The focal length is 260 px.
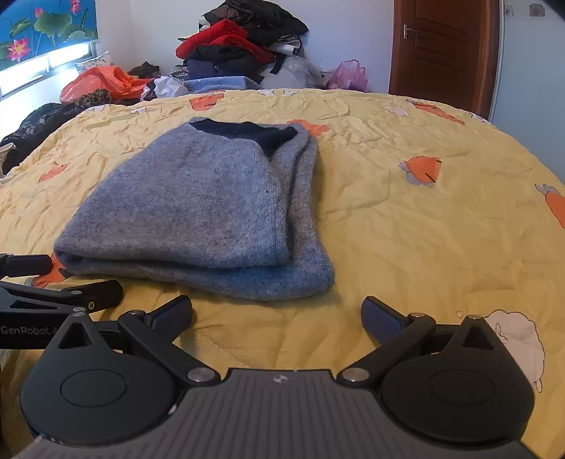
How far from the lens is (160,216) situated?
0.568 feet

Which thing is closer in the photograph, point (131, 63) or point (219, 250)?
point (219, 250)

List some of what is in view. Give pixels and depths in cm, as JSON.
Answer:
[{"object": "blue-grey knit sweater", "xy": [198, 208], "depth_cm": 17.1}, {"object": "yellow bedspread", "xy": [423, 230], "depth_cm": 19.2}]

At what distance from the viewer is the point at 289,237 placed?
0.156 meters

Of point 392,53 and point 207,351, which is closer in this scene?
point 207,351

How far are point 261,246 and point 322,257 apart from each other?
0.113 ft

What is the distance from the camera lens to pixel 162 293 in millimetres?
155

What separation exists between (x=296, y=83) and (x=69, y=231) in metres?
1.828

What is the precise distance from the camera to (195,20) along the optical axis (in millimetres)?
1778

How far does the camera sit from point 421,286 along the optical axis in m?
0.152

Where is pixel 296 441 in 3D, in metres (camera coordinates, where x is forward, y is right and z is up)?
(0.038, 0.003, -0.038)

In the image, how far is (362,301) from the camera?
5.87 inches

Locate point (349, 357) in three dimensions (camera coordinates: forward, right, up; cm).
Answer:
(12.4, 3.7, -6.3)

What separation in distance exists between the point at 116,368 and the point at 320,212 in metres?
0.187

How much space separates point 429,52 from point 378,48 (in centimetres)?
46.1

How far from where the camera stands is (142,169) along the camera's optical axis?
0.205 m

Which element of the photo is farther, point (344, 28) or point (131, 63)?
point (131, 63)

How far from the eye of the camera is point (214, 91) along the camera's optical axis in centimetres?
68.1
